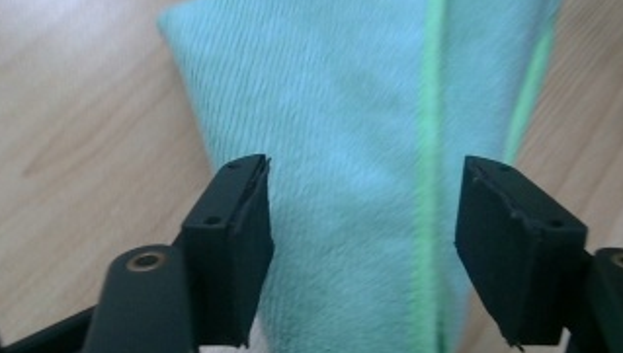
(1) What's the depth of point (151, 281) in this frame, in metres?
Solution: 0.068 metres
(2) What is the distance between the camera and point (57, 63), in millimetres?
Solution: 178 millimetres
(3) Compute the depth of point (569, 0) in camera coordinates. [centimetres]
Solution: 17.8 centimetres
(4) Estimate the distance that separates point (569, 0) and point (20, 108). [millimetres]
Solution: 229 millimetres
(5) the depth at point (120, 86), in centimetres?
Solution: 17.2 centimetres
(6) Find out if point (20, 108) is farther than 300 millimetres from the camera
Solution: no
